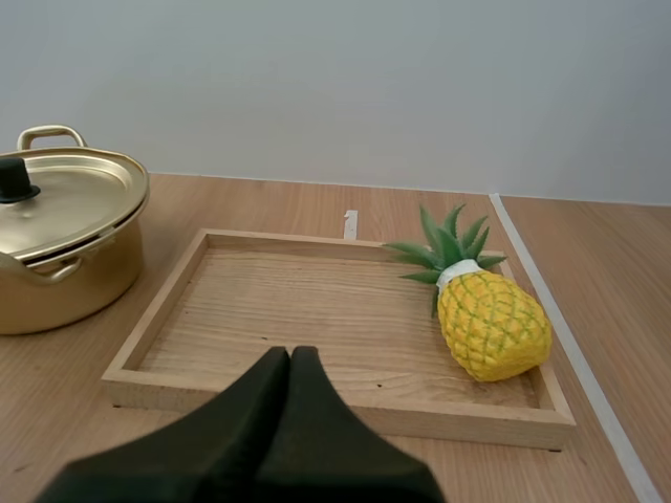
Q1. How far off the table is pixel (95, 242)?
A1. 68 millimetres.

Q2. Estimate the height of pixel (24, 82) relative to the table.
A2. 99 millimetres.

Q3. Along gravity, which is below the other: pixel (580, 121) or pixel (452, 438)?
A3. Pixel (452, 438).

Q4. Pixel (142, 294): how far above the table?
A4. 0 millimetres.

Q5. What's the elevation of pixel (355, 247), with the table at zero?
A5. 21 millimetres.

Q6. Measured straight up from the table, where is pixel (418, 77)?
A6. 125 millimetres.

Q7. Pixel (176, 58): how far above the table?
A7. 131 millimetres.

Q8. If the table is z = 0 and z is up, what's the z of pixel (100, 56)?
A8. 130 millimetres.

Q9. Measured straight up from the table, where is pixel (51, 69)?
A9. 114 millimetres.

